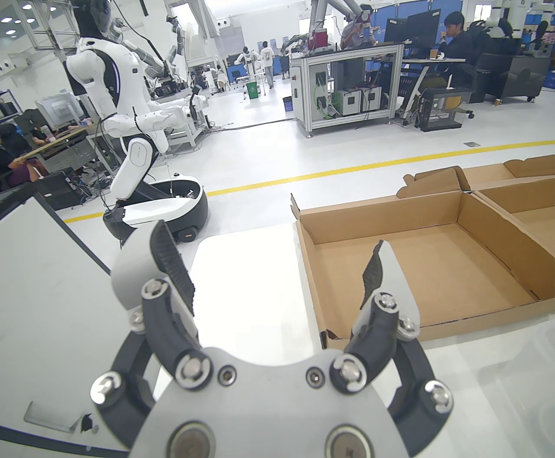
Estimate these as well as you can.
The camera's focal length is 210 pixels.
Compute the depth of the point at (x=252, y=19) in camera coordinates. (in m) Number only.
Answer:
5.329
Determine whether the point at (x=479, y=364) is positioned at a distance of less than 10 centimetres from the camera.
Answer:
No
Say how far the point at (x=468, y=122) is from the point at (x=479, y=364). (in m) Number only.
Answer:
3.520
